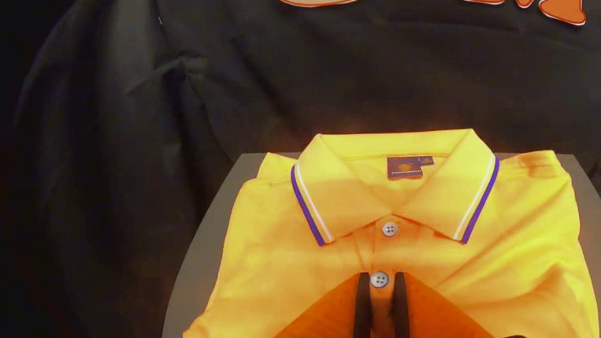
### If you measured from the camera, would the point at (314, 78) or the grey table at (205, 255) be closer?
The grey table at (205, 255)

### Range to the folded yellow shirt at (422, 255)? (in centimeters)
13cm

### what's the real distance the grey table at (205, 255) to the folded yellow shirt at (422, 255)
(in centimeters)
18cm

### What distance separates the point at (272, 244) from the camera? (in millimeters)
182mm

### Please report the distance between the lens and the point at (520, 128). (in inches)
21in

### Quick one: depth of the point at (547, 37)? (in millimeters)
300mm

